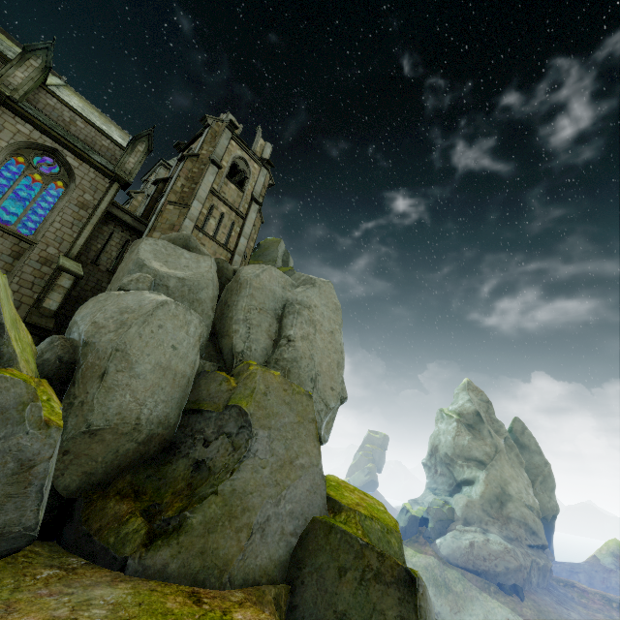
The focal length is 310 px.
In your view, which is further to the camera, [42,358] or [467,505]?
[467,505]

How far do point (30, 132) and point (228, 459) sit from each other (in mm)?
19933

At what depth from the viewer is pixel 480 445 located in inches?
1970

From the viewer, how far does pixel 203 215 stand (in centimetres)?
2183

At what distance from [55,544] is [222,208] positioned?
2038 cm

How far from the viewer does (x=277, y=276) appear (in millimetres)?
18750

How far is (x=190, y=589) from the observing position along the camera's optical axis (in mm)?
7270

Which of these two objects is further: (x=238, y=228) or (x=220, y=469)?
(x=238, y=228)

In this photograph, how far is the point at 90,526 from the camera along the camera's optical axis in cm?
824

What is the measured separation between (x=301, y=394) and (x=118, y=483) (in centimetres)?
673

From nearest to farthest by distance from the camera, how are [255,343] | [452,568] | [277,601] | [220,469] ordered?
[277,601] → [220,469] → [255,343] → [452,568]

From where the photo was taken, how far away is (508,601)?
33500 mm

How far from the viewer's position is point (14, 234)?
15375 millimetres

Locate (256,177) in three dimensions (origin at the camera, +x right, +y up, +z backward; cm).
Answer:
(-463, 1139, -2670)

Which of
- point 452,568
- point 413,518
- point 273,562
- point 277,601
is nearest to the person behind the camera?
point 277,601

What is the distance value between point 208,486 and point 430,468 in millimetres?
56329

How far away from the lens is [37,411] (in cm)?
634

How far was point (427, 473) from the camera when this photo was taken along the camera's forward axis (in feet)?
180

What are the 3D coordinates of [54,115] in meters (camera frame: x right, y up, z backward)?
(-16.43, 12.50, -19.95)

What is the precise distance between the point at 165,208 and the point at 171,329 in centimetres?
1295

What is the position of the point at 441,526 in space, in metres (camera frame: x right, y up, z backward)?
(17.92, -29.55, -42.31)

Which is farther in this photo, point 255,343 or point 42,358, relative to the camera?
point 255,343

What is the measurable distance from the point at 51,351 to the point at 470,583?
47.3 m
